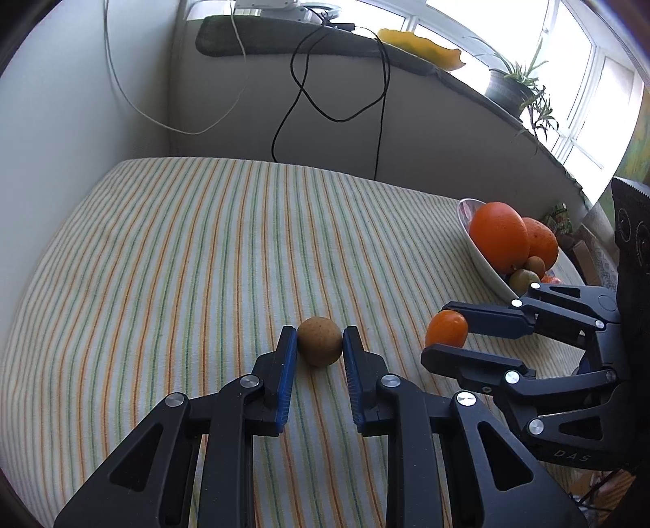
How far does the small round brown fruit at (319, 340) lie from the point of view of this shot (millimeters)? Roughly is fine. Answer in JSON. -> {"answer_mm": 118}
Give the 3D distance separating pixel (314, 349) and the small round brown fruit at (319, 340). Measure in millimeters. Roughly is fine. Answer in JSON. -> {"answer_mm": 5}
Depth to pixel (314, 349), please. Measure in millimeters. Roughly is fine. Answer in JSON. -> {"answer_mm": 118}
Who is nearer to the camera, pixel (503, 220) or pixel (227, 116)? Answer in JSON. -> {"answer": "pixel (503, 220)"}
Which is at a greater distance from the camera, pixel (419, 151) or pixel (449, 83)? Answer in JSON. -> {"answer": "pixel (419, 151)"}
